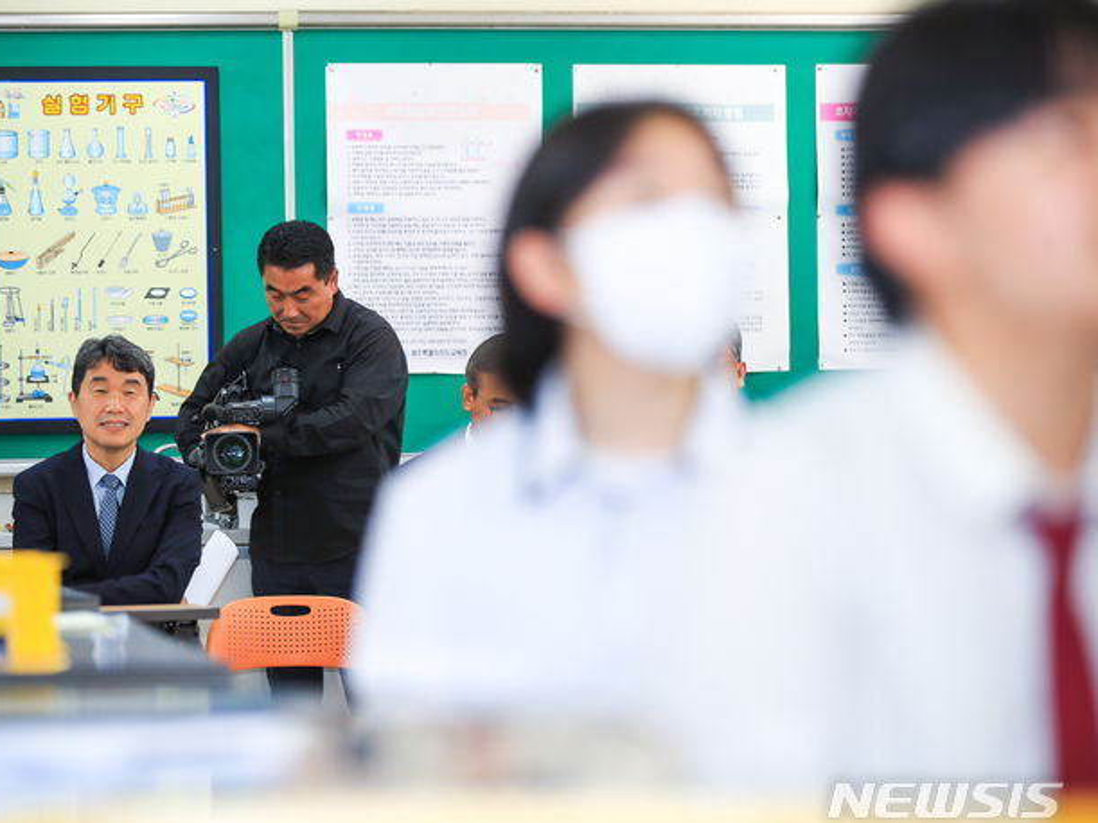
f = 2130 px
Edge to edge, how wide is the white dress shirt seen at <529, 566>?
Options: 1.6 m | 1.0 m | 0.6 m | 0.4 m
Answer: 0.4 m
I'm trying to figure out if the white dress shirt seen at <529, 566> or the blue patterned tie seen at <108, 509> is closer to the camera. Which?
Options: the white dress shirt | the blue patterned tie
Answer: the white dress shirt
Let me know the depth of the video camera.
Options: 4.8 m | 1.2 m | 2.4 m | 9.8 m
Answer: 4.8 m
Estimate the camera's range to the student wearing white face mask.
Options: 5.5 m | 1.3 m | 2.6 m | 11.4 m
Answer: 2.6 m
